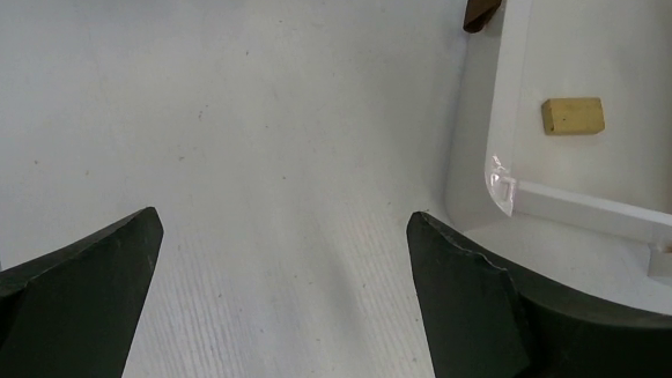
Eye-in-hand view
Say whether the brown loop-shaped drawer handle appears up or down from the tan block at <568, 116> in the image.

up

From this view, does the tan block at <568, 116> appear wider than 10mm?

yes

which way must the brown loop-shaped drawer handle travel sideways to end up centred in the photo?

left

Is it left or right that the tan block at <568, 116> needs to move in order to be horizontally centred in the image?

left

